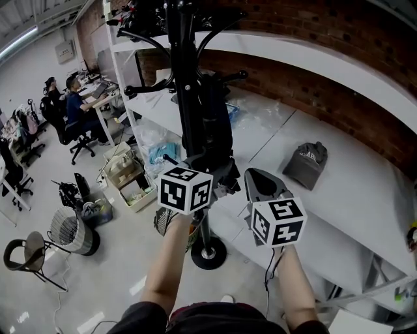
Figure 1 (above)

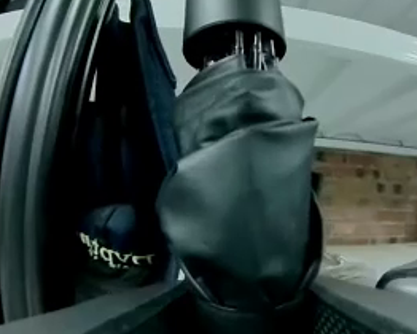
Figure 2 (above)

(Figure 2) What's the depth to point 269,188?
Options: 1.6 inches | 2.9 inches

2.9 inches

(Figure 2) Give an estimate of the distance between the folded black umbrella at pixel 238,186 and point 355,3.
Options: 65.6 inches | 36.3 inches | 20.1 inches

36.3 inches

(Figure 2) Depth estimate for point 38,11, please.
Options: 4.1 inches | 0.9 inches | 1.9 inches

4.1 inches

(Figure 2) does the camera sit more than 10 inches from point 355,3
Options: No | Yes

Yes

